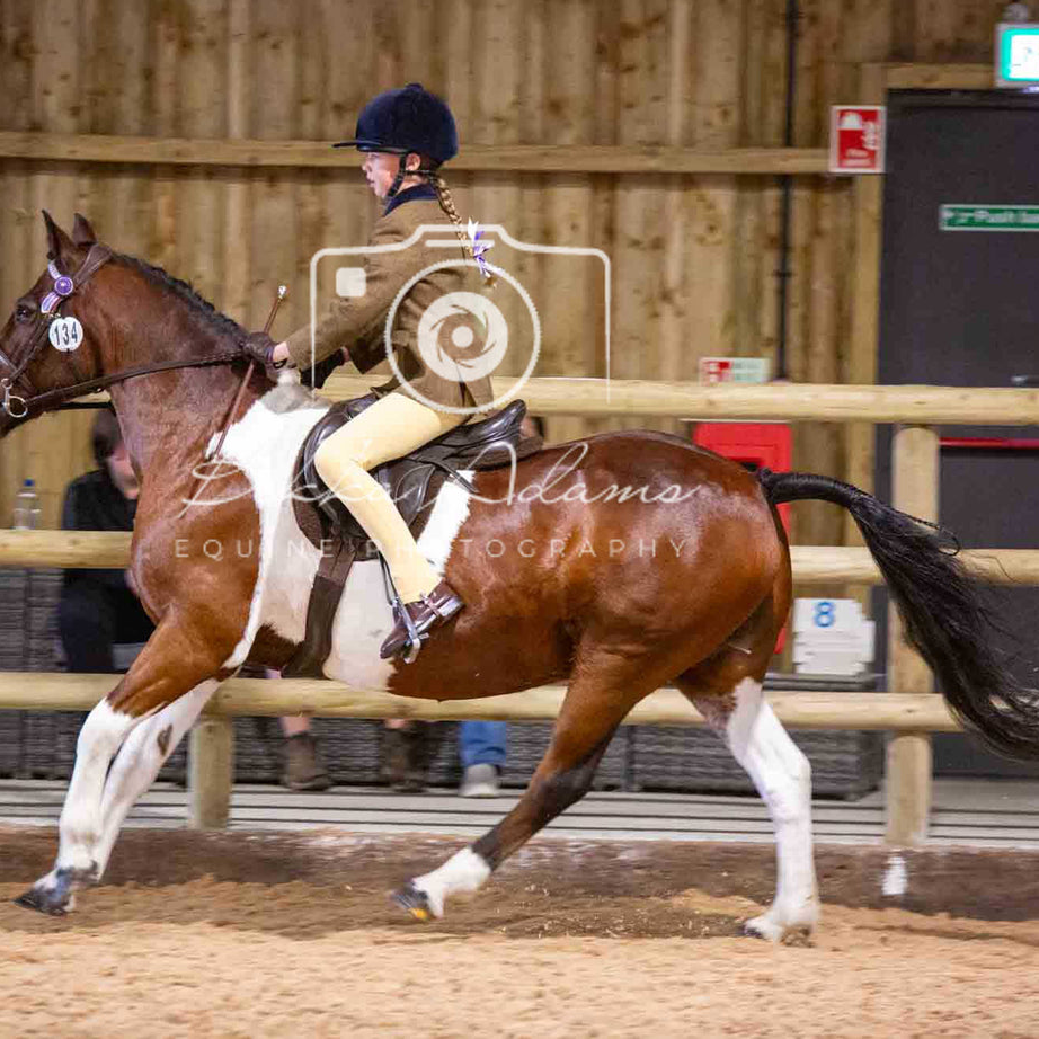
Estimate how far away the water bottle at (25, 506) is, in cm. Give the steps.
Edges: (26, 477), (26, 529)
Real size ≈ 21.3 cm
Size in pixels = 529 − 477 = 52 px
Focal length ≈ 3420 px
Depth = focal length × real size ÷ size in pixels = 3420 × 21.3 ÷ 52 = 1400.9 cm
